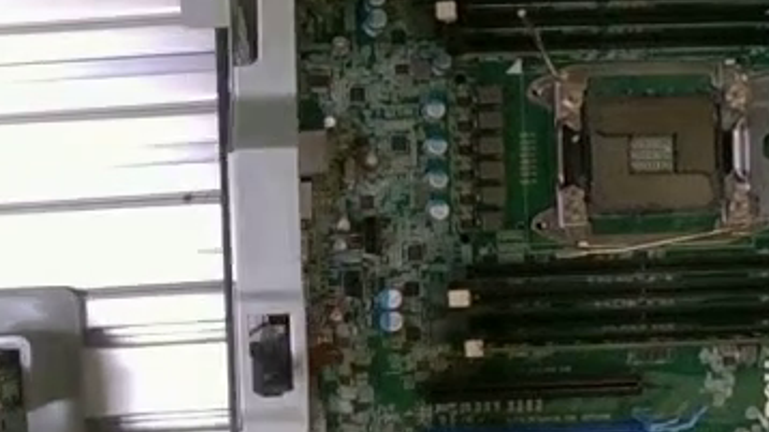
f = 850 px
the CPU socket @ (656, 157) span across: 8.2 cm.
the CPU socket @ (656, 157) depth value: 35.0 cm.
